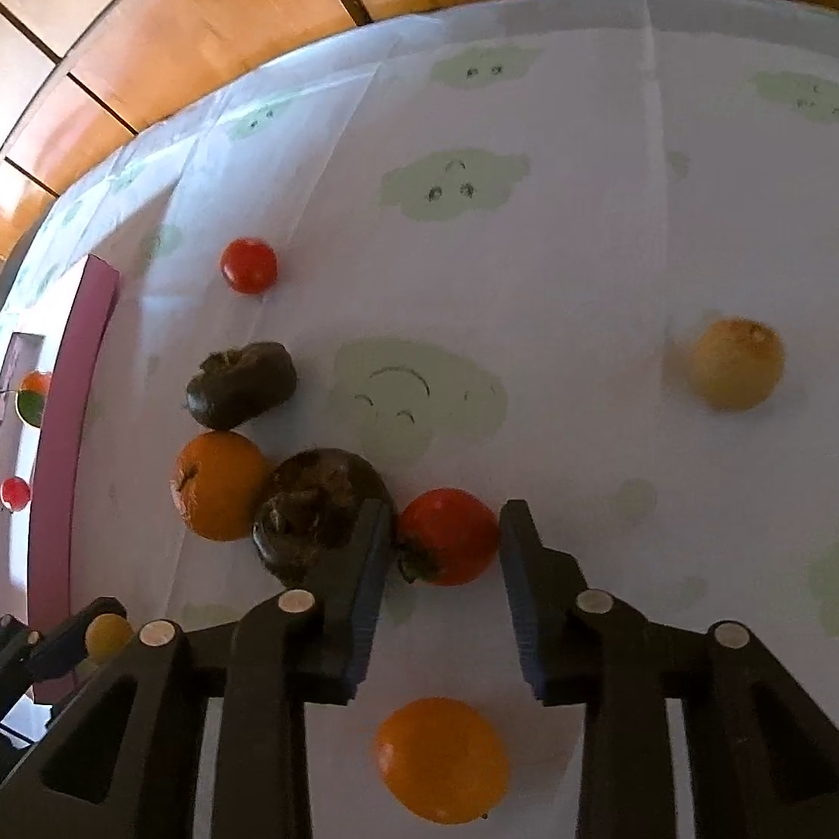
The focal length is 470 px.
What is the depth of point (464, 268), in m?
0.17
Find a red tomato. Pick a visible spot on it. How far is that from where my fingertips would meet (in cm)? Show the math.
Where the fingertips would meet: at (449, 518), depth ≈ 12.9 cm
Red tomato: at (447, 535), depth ≈ 11.9 cm
Forward = object depth - fingertip depth = 11.9 - 12.9 = -1.0 cm
Right of the fingertips ≈ 0.0 cm
Down from the fingertips ≈ 0.2 cm
Distance = √(forward² + right² + down²) = √((-1.0)² + 0.0² + 0.2²) = 1.0 cm
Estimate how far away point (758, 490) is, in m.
0.11
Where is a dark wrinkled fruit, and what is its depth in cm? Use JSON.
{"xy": [237, 384], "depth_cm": 14.4}
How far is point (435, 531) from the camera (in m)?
0.12
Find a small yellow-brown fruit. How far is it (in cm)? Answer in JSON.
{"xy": [738, 361], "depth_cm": 10.5}
